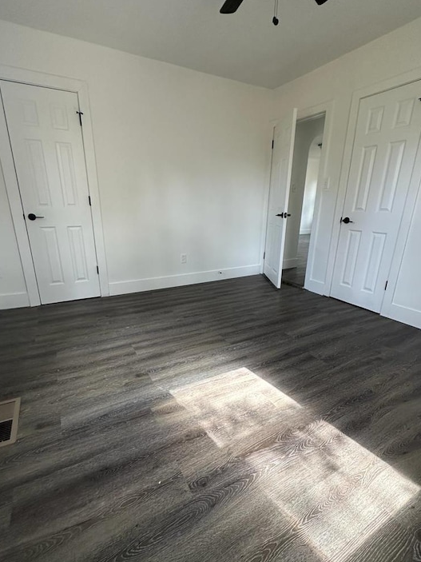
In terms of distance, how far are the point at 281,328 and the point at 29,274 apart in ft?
8.96

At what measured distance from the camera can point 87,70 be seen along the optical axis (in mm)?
2790

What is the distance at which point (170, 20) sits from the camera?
7.87 ft

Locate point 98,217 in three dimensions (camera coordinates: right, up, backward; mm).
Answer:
(-1292, 718, -3117)

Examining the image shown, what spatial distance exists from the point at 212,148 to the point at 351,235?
207 centimetres

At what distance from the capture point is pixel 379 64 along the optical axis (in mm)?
2691

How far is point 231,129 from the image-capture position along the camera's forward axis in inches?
147

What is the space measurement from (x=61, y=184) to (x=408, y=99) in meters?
3.43

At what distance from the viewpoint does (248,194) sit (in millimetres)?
4112

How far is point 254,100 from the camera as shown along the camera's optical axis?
3801mm

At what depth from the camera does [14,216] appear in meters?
2.74

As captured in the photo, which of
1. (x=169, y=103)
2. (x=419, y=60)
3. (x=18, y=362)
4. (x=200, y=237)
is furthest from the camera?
(x=200, y=237)

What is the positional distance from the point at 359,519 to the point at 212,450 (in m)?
0.65

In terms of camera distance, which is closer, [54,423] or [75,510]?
[75,510]

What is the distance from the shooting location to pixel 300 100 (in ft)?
11.6

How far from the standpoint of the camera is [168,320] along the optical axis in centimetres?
275

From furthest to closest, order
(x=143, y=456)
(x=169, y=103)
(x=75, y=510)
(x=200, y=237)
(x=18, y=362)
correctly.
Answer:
(x=200, y=237) → (x=169, y=103) → (x=18, y=362) → (x=143, y=456) → (x=75, y=510)

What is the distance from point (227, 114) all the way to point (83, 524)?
4159 mm

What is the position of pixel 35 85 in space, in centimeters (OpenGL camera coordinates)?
(-167, 185, -262)

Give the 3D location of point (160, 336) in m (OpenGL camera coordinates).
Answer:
(-0.45, -0.51, -2.42)

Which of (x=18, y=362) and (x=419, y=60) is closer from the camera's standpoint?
(x=18, y=362)

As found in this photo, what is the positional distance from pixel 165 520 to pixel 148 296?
2.58 m

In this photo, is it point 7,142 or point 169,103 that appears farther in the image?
point 169,103
